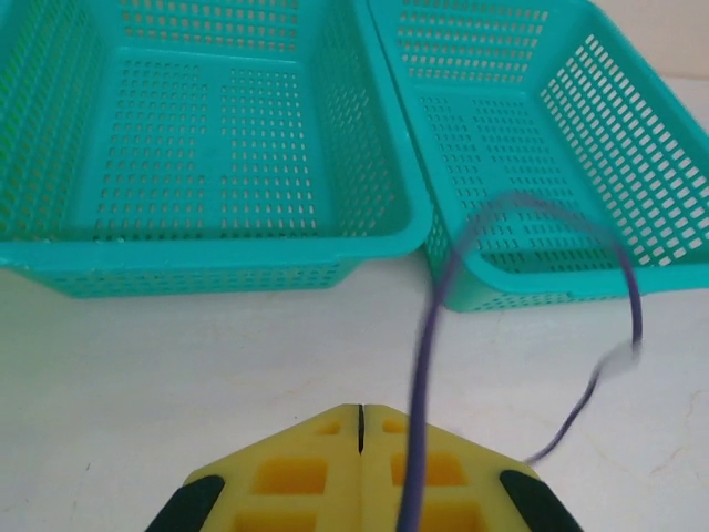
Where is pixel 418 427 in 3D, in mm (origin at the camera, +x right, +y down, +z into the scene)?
(11, 29, 79)

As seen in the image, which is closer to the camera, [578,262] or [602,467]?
[602,467]

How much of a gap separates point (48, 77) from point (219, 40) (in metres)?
0.180

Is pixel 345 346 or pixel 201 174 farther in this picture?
pixel 201 174

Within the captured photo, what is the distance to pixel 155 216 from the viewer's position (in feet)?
1.094

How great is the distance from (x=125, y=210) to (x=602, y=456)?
39.1cm

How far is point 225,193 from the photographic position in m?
0.359

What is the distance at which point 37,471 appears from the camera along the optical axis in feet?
0.781

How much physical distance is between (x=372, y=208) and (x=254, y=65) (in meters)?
0.256

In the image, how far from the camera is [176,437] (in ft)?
0.851

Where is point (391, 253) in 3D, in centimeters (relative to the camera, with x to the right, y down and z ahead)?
(2.0, -0.6, 23.5)

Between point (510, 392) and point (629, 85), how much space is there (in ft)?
1.035

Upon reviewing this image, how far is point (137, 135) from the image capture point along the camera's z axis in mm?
373

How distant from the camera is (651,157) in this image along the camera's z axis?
0.385 meters

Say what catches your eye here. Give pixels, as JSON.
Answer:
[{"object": "loose dark cable", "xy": [424, 333]}]

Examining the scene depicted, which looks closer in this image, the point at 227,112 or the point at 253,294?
the point at 253,294

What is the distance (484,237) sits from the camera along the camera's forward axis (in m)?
0.386

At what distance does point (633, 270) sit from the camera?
259mm
